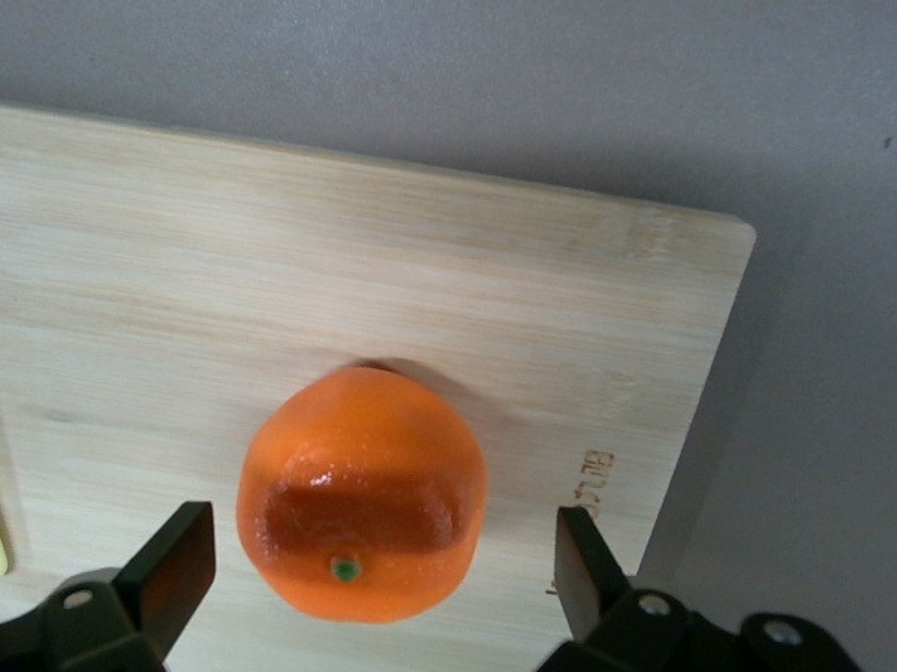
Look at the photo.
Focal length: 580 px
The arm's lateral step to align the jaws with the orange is 0.5cm left.
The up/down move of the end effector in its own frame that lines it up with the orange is 1.7cm up.
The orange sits 15.5cm from the camera.
